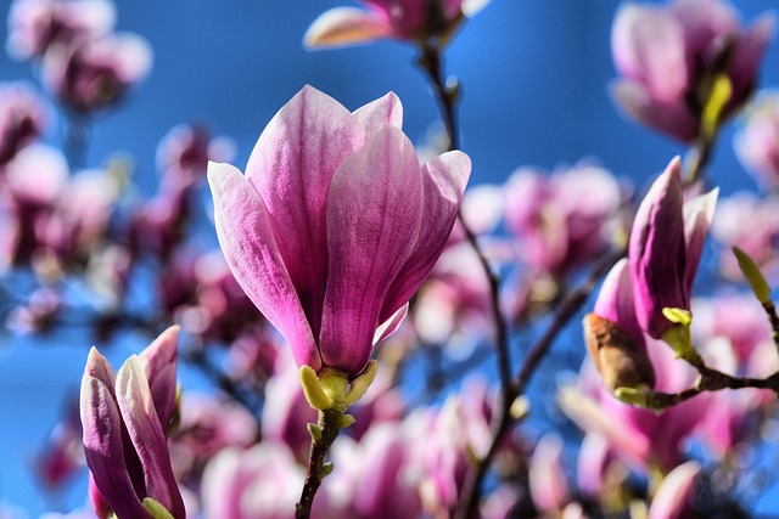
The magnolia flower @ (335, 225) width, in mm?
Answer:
85
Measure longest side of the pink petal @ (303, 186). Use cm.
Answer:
8.9
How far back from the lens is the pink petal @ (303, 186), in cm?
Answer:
39.9
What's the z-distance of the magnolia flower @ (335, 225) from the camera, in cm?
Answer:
39.6
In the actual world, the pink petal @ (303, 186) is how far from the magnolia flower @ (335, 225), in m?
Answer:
0.017
